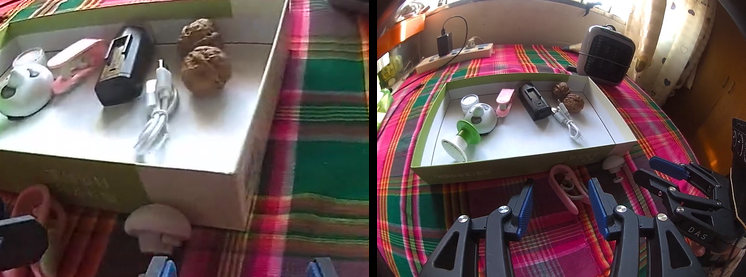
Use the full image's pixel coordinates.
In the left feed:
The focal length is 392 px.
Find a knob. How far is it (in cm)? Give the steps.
Location: (157, 225)
Endpoints: (141, 207), (175, 248)
Size in the image = √((175 - 141)² + (248 - 207)²) = 53 px
True size ≈ 2.0 cm
Depth = focal length × true size / size in the image = 392 × 2.0 / 53 = 14.8 cm
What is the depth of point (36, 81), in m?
0.233
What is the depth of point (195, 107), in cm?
21.4
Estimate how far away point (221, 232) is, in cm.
16.0
